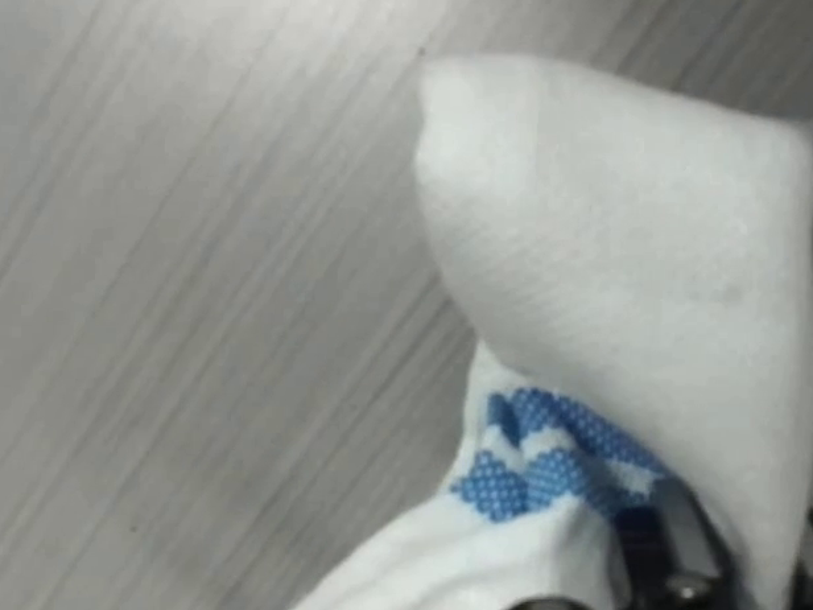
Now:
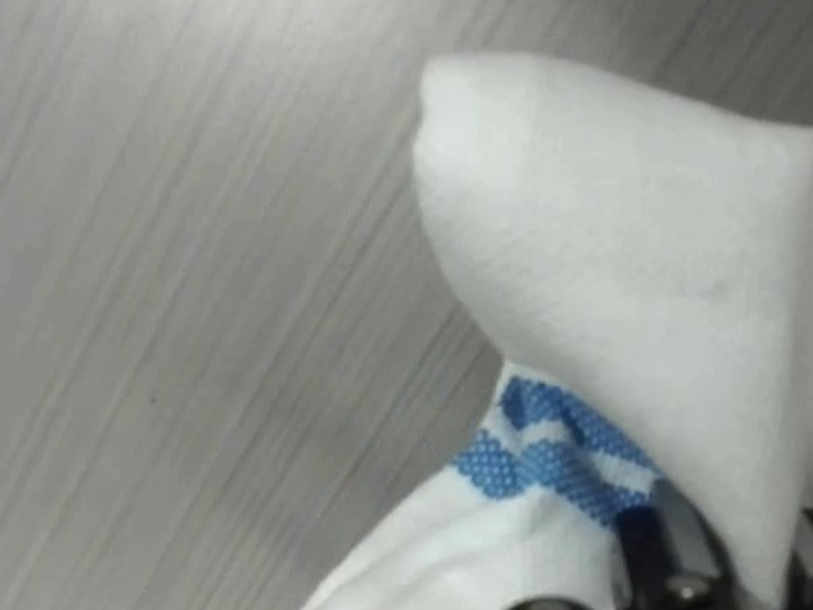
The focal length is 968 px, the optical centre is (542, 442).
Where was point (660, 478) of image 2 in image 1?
moved
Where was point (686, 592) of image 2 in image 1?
on the gripper
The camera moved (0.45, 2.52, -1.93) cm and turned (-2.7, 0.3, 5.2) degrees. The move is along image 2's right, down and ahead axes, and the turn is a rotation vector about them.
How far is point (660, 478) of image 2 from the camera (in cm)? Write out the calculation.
In image 1: it moved, so can't triangulate
Depth ≈ 16.9 cm
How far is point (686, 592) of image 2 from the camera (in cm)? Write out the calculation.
In image 1: it moves with the camera, so can't triangulate
Depth ≈ 12.8 cm
